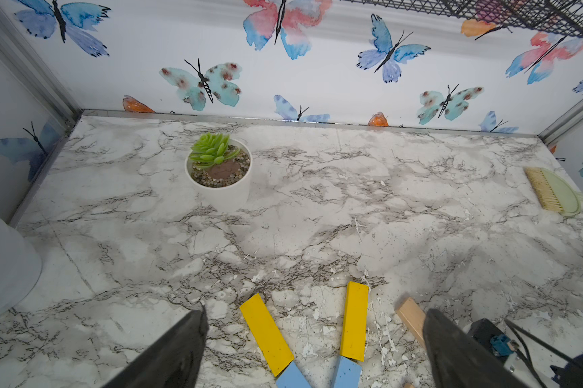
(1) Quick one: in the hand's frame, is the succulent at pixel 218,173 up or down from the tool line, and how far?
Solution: 3.6 cm down
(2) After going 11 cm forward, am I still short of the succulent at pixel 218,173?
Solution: yes
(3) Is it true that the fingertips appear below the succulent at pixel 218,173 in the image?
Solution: yes
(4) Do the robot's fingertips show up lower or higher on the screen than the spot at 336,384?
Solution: higher
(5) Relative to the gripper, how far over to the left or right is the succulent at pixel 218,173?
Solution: 12.9 cm to the left
